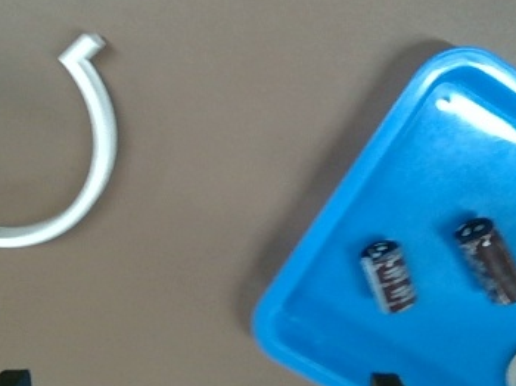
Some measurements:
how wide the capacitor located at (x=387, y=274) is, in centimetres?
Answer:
~2.9 centimeters
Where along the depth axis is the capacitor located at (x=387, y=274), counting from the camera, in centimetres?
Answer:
~40.8 centimeters
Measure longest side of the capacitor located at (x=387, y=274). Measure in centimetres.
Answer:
~5.2 centimeters
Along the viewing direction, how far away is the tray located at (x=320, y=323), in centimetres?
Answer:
~45.2 centimeters
